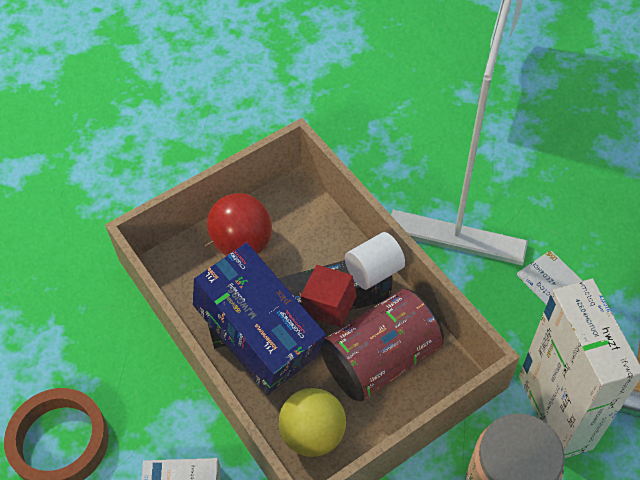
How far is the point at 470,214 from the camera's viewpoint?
106.6 centimetres

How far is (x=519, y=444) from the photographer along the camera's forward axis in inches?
31.66

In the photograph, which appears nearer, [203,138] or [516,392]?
[516,392]

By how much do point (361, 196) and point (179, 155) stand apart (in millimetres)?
262

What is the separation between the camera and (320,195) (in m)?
1.082

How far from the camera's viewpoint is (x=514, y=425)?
32.05 inches

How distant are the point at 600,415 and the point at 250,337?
1.090ft

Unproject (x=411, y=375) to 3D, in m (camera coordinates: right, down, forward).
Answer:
(0.097, 0.143, 0.951)

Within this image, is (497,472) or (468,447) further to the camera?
(468,447)

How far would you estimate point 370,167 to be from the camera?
110.8cm

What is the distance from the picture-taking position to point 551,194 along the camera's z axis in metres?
1.080

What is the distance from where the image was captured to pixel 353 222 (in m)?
1.060

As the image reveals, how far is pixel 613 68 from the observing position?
1.190 meters

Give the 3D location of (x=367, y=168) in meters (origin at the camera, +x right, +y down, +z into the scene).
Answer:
(0.059, -0.088, 1.107)

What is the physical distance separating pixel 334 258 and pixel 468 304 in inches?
7.27

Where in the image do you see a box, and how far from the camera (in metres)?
[579, 367], 0.783 metres

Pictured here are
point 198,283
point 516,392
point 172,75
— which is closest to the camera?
point 198,283

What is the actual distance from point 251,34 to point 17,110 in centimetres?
32.8
